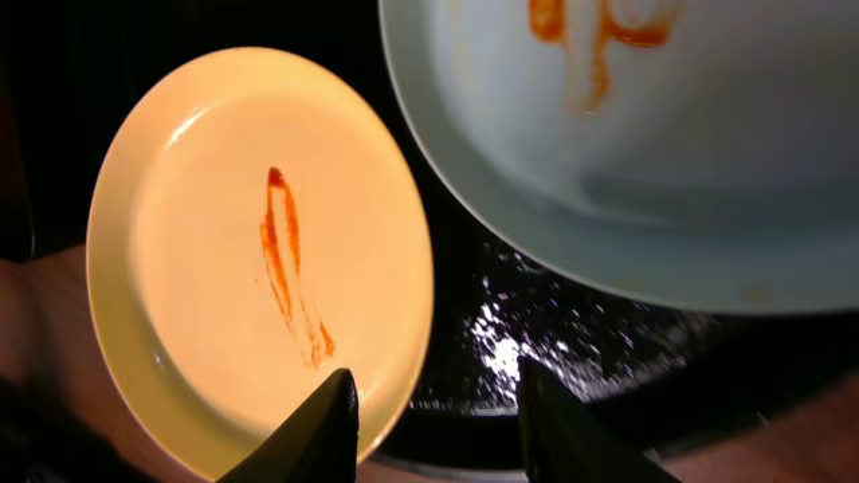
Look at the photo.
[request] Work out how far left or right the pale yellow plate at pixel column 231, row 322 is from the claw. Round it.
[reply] The lateral move that lines the hand up with the pale yellow plate is 9 centimetres to the left.
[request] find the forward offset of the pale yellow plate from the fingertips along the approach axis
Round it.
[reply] Only counting the approach direction, the pale yellow plate is forward of the fingertip plane by 10 centimetres.
